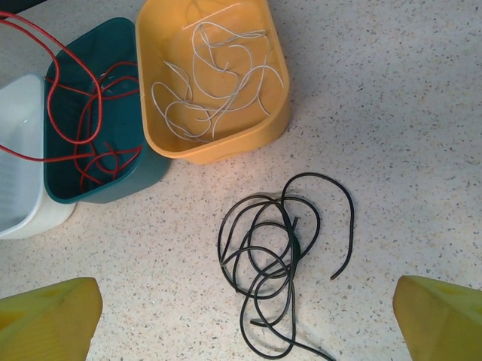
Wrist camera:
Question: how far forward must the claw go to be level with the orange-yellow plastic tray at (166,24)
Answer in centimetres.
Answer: 38.8

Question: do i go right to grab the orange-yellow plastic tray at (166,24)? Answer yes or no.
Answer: No.

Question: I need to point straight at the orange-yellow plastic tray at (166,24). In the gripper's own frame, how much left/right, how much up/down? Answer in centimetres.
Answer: 10.6 left, 9.1 up

